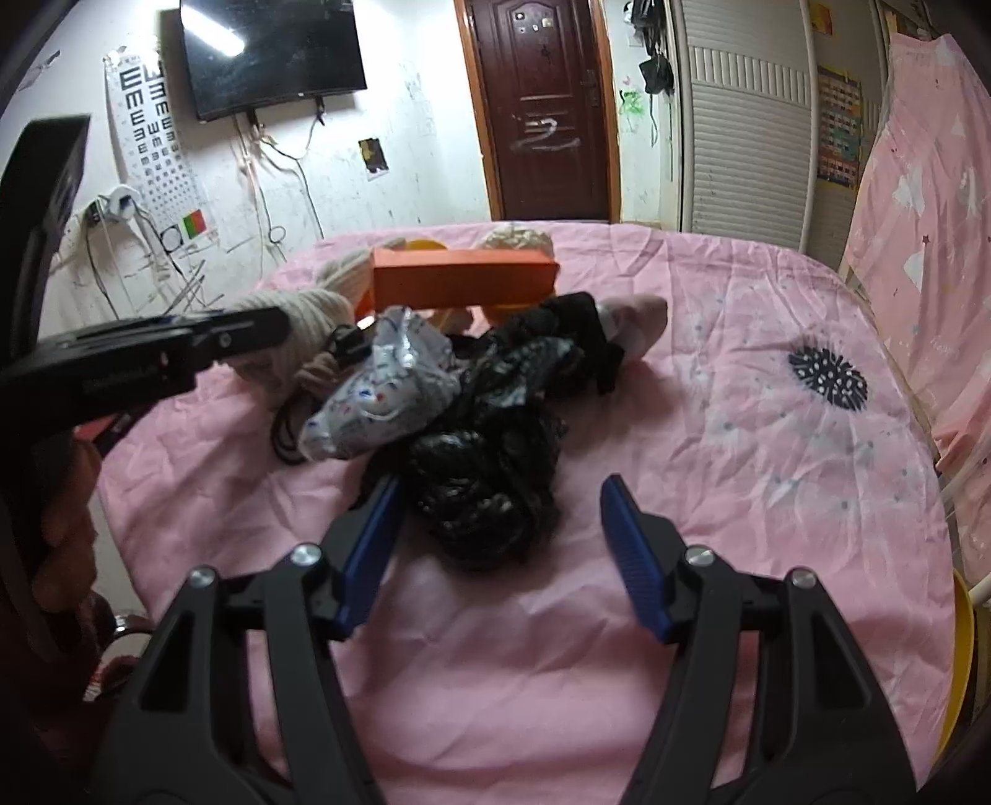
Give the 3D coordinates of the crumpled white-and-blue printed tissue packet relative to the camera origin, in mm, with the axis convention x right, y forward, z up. -38, 114, -2
